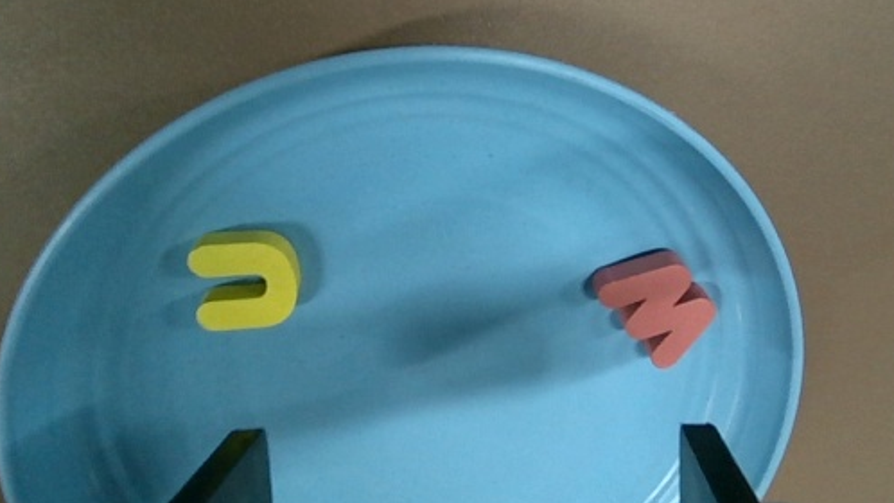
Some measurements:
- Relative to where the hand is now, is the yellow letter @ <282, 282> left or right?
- Easy: left.
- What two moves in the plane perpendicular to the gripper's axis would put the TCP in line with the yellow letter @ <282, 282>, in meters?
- Move the gripper 0.047 m to the left and 0.035 m up.
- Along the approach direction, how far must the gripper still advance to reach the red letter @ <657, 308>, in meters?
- About 0.027 m.
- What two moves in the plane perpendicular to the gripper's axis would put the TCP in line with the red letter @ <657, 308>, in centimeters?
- To center the red letter @ <657, 308> on the tool axis, the gripper moves 4.8 cm to the right and 2.2 cm up.
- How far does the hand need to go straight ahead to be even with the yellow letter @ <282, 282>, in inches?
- Still 0.3 in.
